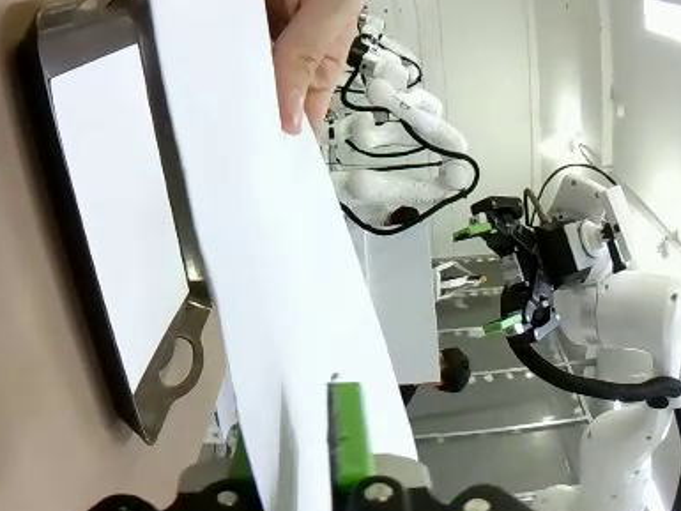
> Measured from the camera, is the spot at pixel column 29, row 395 farther than the spot at pixel column 646, row 186? Answer yes or no.
no
> Give an estimate of the distance between the spot at pixel column 623, row 122 and the spot at pixel column 151, row 379.
3758 mm
> What depth would a depth sensor at the camera report for the spot at pixel column 15, row 119?
399 mm
> For this image, determine the depth of the spot at pixel column 363, row 174.
2380 mm
> Of the spot at pixel column 145, row 91 and the spot at pixel column 623, row 122, which is a longer way from the camera?
the spot at pixel column 623, row 122
